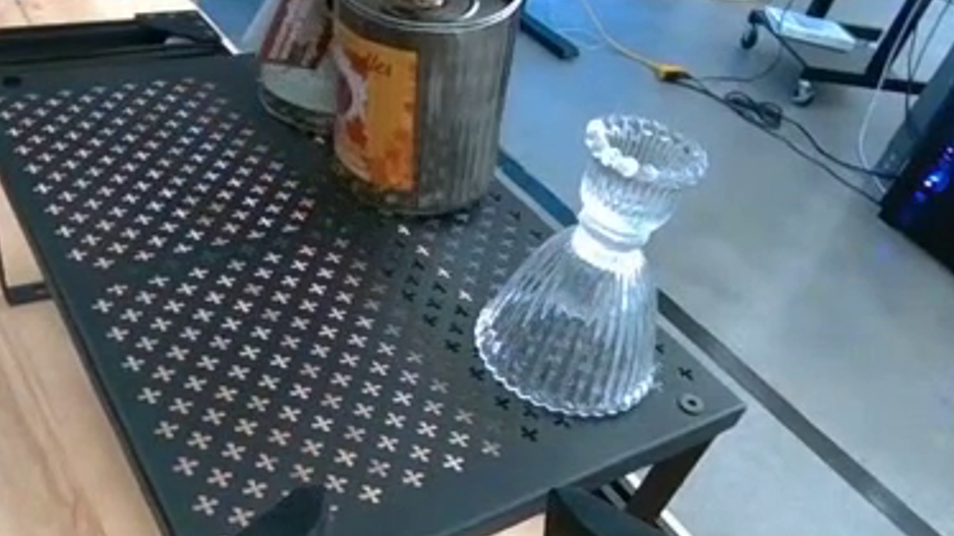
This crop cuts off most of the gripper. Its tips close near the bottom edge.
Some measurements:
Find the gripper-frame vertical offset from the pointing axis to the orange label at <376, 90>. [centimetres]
Target offset 4.6 cm up.
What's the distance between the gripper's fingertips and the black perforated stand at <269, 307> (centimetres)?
The gap is 21.0 cm.
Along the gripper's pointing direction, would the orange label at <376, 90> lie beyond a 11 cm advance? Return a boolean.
true
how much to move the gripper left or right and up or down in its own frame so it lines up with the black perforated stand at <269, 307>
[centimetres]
Move 5.0 cm left and 2.9 cm down.
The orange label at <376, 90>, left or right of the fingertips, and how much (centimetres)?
1.0 cm left, more or less.
